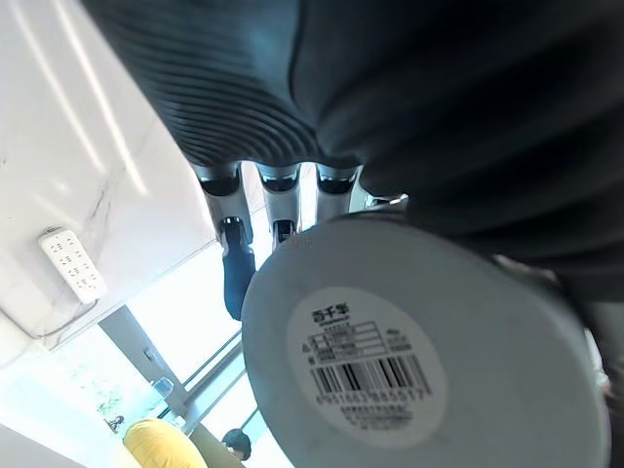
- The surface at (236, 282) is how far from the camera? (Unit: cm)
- The surface at (236, 282) sits about 11.4 cm away.
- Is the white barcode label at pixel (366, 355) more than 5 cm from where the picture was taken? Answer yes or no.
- Yes.
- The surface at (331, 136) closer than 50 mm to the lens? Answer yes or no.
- No.
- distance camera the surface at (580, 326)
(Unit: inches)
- I'd say 2.4 in.
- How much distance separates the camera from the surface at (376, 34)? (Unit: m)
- Roughly 0.048 m from the viewpoint.
